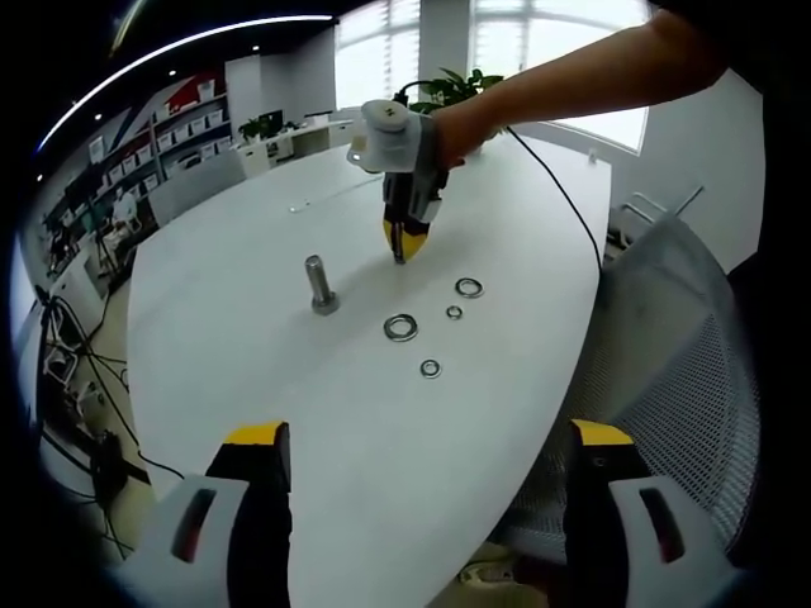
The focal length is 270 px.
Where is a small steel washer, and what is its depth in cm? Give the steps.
Position in the image: (395, 319)
Endpoints: (384, 328), (417, 328)
Size in the image = 417 - 384 = 33 px
Real size ~ 3.4 cm
Depth = focal length * real size / size in the image = 270 * 3.4 / 33 = 27.8 cm
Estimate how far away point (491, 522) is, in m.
0.144
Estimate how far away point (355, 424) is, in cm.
20.1
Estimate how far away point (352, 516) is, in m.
0.147
